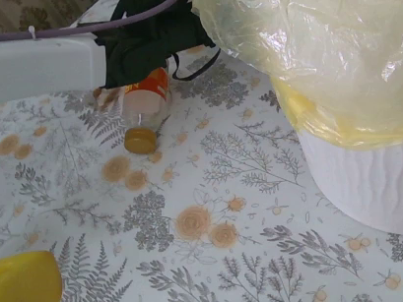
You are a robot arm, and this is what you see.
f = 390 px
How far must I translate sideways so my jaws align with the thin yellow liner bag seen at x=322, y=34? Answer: Right: 1.3 in.
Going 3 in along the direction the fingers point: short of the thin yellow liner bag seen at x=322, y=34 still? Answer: Yes.
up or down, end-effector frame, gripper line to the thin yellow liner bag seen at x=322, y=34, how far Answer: Up: 1.4 in.
